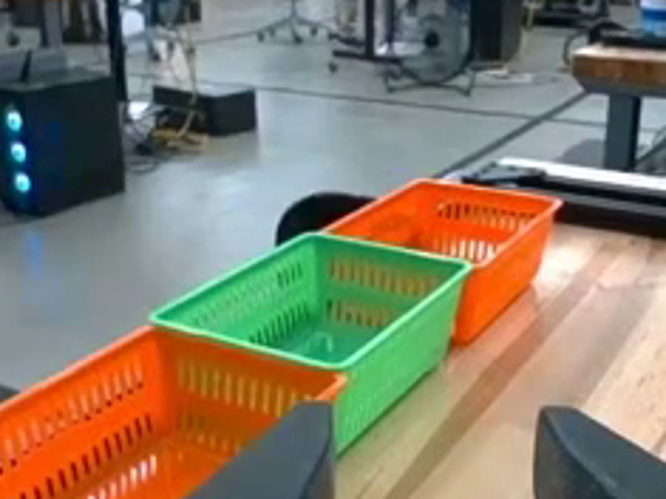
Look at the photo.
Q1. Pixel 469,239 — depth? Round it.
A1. About 66 centimetres

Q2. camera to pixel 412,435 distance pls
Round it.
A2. About 46 centimetres

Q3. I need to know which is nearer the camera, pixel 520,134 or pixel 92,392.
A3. Pixel 92,392

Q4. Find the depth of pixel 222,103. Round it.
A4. About 450 centimetres

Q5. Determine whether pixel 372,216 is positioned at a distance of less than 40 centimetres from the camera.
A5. No

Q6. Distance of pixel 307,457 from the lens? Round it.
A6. About 9 centimetres

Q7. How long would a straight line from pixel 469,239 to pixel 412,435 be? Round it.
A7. About 23 centimetres

